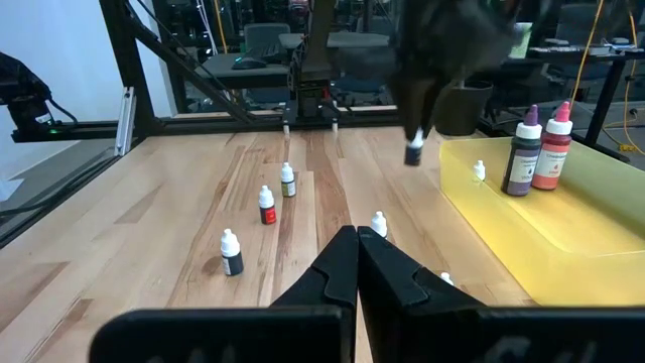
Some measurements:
Operator: For the next grasp on the purple bottle located at (525, 142), shift left or shift right?
Robot: right
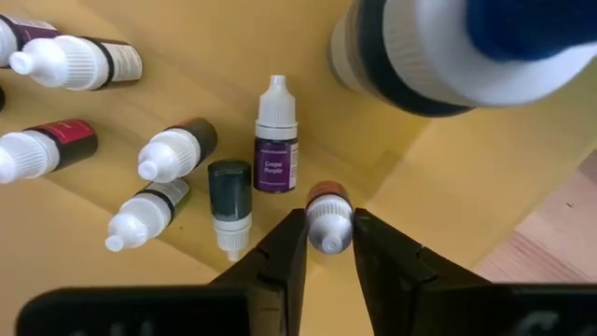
Operator: For the next grasp on the small bottle located at (177, 149), shift left or shift right?
Robot: left
